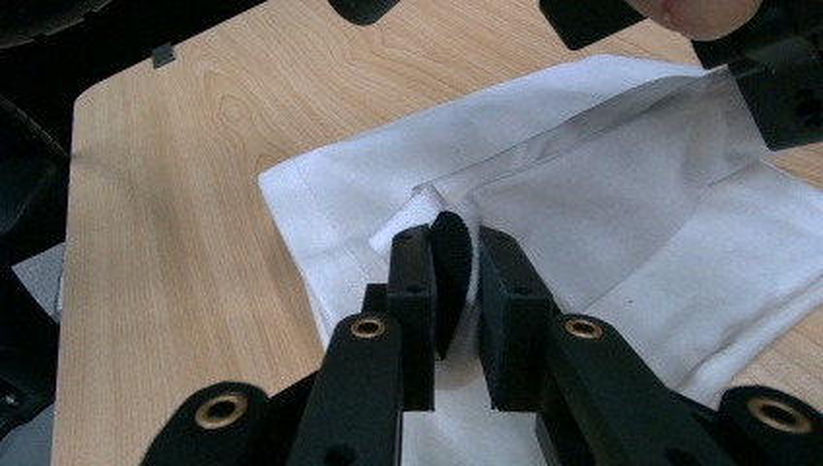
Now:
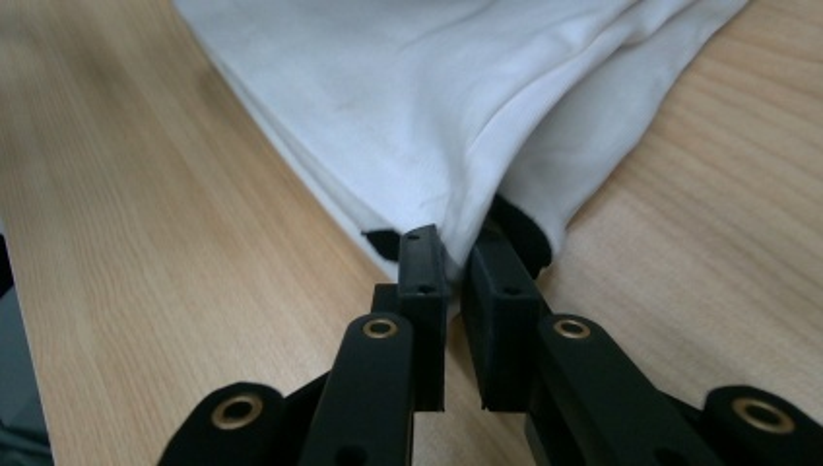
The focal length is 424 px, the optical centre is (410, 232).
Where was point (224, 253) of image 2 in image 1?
out of view
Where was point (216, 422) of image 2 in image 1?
on the gripper
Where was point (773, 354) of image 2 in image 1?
out of view
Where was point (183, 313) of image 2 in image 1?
out of view
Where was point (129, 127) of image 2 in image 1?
[195, 319]
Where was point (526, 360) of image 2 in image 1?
on the gripper
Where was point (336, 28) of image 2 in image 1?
hidden
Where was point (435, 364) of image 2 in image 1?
on the gripper
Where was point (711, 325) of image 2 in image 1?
out of view
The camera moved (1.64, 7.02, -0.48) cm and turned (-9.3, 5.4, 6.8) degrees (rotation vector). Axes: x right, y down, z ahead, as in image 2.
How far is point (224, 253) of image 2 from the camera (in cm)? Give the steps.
In image 1: out of view, so can't triangulate
Estimated depth ≈ 14.7 cm
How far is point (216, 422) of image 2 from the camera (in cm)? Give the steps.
In image 1: it moves with the camera, so can't triangulate
Estimated depth ≈ 5.2 cm
